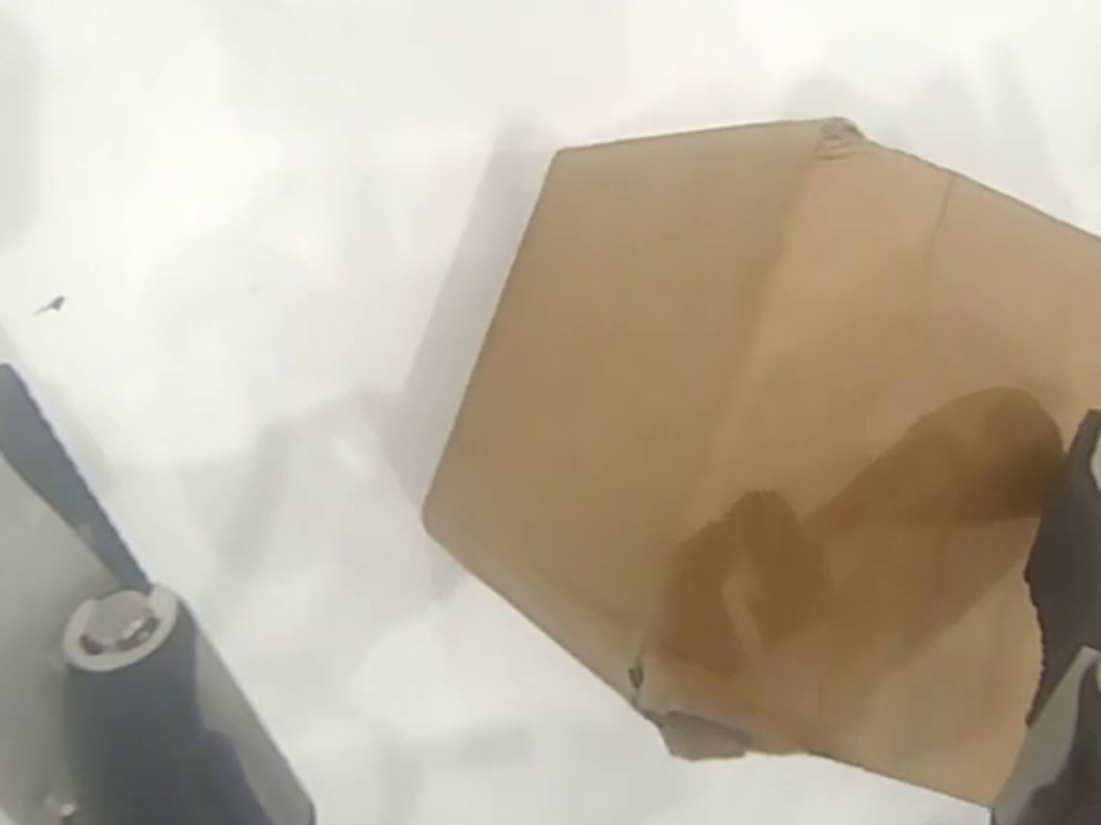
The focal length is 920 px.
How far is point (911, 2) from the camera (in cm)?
22.6
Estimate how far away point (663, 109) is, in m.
0.19
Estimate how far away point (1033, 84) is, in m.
0.26
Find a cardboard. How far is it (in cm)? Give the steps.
Location: (780, 391)
Endpoints: (706, 751), (964, 180)
Size in pixels = √((964 - 706)² + (751 - 180)²) = 627 px
Actual size ≈ 8.0 cm
Depth = focal length × actual size / size in pixels = 920 × 8.0 / 627 = 11.7 cm
